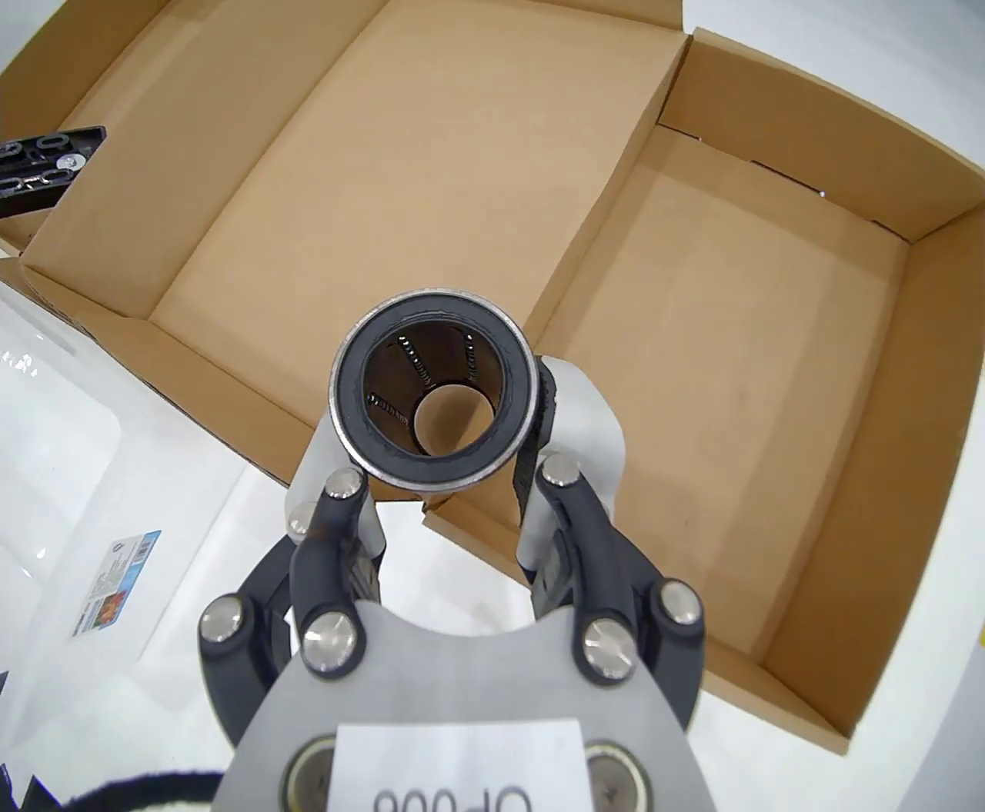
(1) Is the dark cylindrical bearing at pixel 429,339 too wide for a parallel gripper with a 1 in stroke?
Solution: Yes.
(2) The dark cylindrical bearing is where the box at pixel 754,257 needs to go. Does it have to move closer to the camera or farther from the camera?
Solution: Closer.
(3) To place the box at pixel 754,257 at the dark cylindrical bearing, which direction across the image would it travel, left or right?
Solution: Left.
